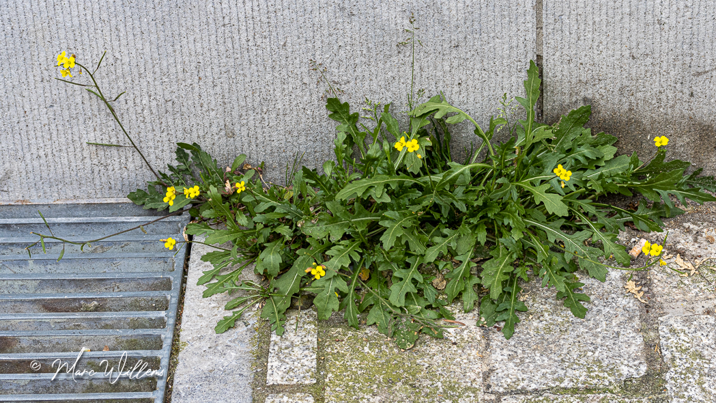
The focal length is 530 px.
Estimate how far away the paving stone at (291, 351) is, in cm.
219.5
